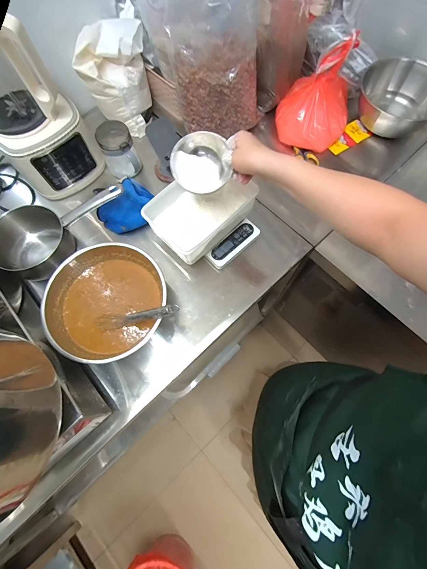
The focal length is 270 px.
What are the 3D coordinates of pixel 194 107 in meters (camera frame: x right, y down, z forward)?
(-0.045, -0.421, 0.649)

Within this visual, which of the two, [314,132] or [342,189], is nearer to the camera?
[342,189]

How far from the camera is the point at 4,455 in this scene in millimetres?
369

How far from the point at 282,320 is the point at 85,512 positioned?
4.029 feet

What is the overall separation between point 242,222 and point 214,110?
285mm

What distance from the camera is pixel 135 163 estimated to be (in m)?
0.654

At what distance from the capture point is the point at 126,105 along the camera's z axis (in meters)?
0.698

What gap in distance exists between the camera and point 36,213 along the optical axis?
23.51 inches

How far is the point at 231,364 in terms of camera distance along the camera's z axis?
4.490 ft

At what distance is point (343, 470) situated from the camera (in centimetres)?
27.9

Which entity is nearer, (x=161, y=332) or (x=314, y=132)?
(x=161, y=332)

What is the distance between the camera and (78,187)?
2.306ft

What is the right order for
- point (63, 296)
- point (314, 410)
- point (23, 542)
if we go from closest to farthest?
point (314, 410), point (63, 296), point (23, 542)

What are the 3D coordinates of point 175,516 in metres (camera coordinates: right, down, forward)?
(-0.161, 0.973, 1.140)

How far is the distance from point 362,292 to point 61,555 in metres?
1.385

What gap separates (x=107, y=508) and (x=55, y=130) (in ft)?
4.916

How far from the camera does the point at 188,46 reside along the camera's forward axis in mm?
586

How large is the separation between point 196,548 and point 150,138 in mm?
1500

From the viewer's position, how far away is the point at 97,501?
1.233m

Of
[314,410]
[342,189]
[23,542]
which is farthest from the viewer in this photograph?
[23,542]

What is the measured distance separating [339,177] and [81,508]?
1.562 metres

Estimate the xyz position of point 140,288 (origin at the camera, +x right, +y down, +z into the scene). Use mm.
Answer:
(-155, 8, 582)

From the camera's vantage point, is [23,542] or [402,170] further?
[23,542]
